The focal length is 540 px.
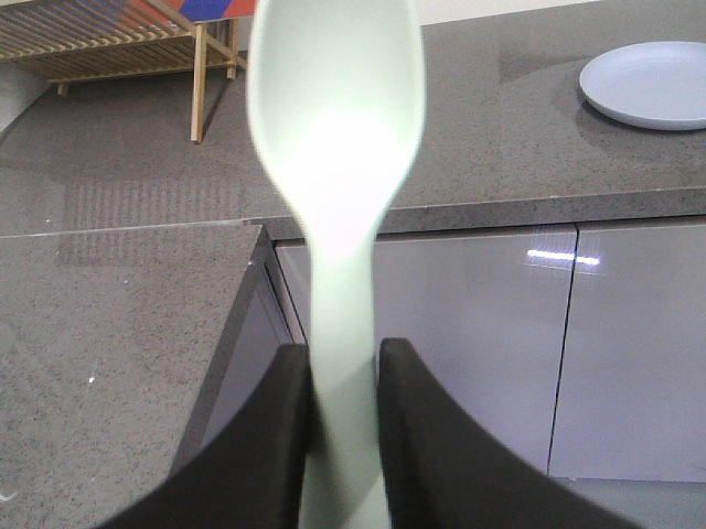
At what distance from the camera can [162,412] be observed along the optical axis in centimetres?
51.7

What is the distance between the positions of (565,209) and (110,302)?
0.555 meters

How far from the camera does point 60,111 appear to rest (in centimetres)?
112.6

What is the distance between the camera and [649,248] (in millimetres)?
686

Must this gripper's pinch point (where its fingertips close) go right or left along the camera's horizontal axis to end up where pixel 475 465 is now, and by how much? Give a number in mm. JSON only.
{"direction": "right", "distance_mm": 17}

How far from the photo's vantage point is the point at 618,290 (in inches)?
29.15

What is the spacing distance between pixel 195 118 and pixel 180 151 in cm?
6.1

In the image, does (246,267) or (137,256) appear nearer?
(246,267)

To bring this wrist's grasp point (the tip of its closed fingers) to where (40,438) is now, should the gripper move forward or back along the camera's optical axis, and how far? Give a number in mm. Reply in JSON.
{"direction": "forward", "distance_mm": 400}

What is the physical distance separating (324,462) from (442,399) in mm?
25

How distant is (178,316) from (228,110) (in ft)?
1.629

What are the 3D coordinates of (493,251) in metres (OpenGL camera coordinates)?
(0.200, -0.013, -0.720)

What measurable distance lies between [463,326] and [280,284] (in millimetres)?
285

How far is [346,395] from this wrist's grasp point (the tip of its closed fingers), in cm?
1.9

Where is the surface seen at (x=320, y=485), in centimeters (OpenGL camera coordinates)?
(-0.4, -4.7, -10.5)

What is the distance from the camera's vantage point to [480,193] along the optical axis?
675 millimetres

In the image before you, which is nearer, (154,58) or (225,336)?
(225,336)

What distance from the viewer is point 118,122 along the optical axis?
103.5 cm

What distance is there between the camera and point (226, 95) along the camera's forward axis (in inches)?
40.79

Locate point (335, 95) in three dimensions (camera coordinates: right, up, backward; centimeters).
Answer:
(-0.2, 3.7, -13.5)

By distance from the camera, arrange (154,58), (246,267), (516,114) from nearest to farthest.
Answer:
(246,267) < (516,114) < (154,58)

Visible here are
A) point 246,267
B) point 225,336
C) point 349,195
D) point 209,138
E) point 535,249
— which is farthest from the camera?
point 209,138

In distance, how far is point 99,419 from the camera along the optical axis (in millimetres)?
524

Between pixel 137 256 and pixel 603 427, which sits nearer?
pixel 137 256

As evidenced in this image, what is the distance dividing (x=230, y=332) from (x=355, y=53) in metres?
0.505

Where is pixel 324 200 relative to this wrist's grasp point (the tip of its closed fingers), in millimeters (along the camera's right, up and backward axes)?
(-4, 40, -7)

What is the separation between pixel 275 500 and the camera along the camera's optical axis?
64 mm
